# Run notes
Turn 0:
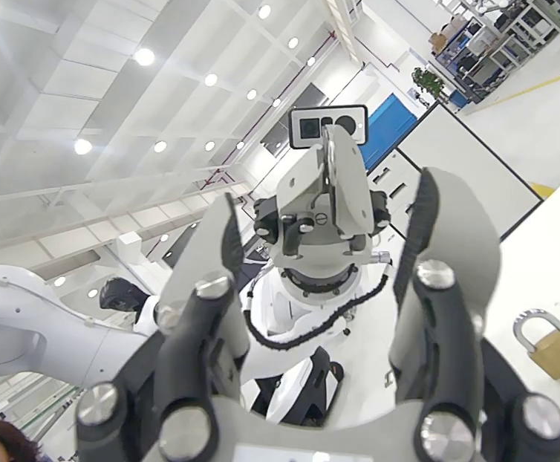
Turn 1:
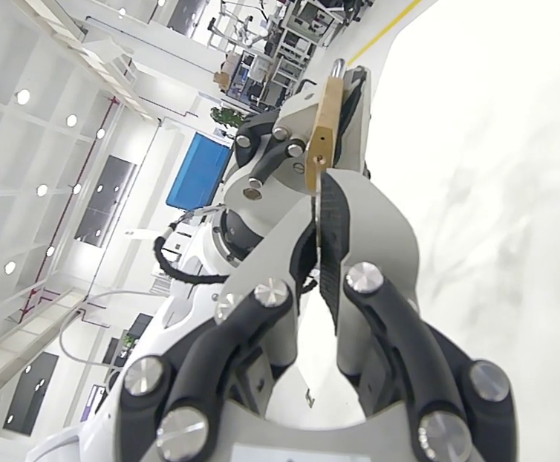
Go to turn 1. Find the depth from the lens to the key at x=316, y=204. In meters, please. Seen from the camera, the key at x=316, y=204 lies at a depth of 0.12m.
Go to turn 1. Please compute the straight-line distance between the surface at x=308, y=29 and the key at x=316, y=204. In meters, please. The Euclidean distance from the surface at x=308, y=29 to the key at x=316, y=204 measures 5.21m.
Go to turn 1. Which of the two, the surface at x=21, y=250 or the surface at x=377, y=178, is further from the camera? As for the surface at x=21, y=250 and the surface at x=377, y=178, the farther away is the surface at x=21, y=250.
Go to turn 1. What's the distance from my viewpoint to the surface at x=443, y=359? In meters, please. The estimated depth of the surface at x=443, y=359 from the camera is 0.07m.
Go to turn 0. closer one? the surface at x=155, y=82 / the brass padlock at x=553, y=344 Between the surface at x=155, y=82 and the brass padlock at x=553, y=344, the one more in the foreground is the brass padlock at x=553, y=344.
